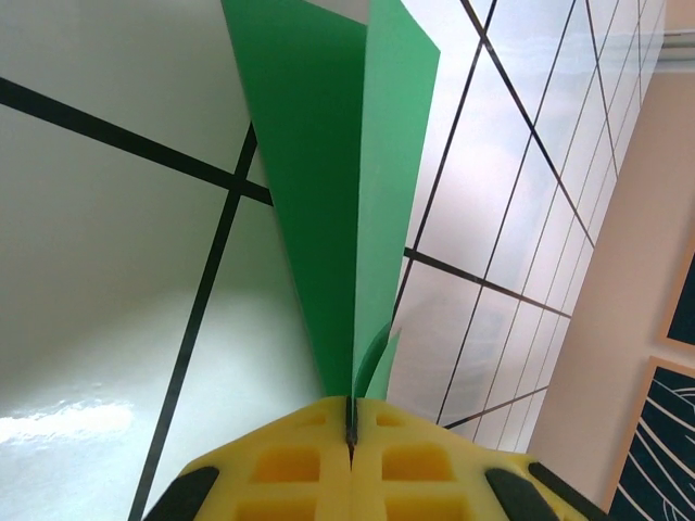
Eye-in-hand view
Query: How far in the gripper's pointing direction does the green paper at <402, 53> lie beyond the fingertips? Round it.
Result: 9 cm
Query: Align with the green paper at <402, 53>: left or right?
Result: right
